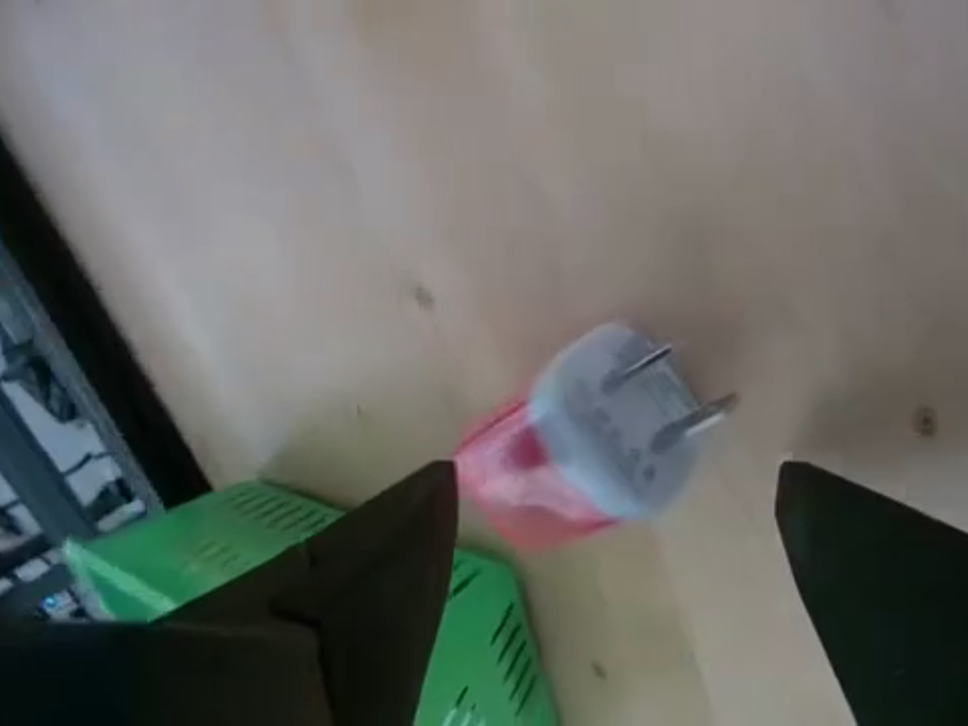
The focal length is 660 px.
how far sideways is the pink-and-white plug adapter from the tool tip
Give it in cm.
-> 0.3 cm left.
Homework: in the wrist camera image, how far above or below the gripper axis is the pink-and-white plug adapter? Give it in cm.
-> 1.1 cm up.
